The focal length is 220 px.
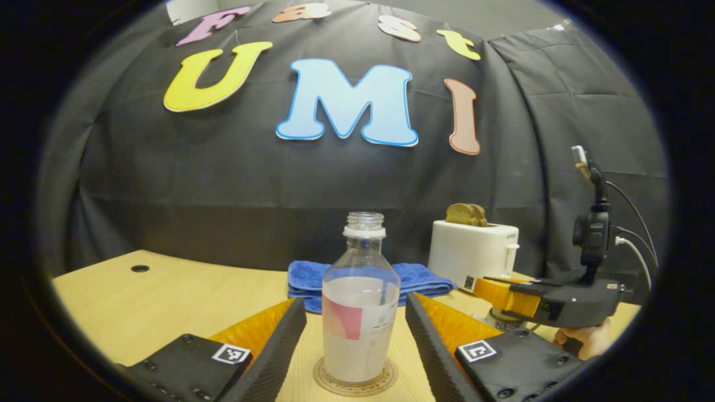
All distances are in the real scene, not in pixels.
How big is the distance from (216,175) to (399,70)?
603mm

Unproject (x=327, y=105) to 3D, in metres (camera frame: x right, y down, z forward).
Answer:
(-0.073, -0.270, 0.477)

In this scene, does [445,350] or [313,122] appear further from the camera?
[313,122]

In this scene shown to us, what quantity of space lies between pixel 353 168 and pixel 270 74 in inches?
15.47

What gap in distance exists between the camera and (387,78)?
504mm

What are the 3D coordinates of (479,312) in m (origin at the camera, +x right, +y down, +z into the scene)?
(0.216, 0.216, 0.277)

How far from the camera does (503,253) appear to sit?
336mm

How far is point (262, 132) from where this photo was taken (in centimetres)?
45.7

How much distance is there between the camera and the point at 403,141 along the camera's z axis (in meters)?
0.505

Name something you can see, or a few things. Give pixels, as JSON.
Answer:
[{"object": "water bottle", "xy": [361, 309]}, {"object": "coaster", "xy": [356, 389]}]

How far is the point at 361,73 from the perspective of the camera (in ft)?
1.617

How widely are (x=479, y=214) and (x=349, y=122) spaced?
1.280ft

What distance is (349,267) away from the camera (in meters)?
0.147

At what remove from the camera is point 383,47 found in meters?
0.502

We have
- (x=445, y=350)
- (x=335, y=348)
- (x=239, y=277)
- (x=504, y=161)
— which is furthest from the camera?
(x=504, y=161)

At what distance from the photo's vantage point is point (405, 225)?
50.7 centimetres

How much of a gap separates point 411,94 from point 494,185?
15.42 inches

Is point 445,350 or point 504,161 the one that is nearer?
point 445,350
